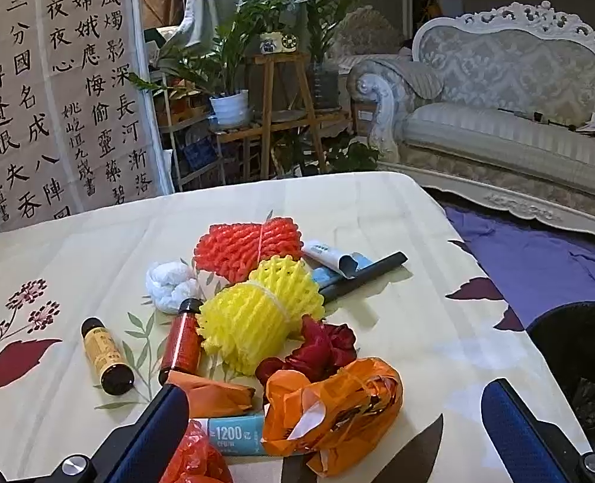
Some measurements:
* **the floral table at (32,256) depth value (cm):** 38.4
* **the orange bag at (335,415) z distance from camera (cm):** 12.6
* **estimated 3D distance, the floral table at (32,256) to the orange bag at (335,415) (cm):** 44.9
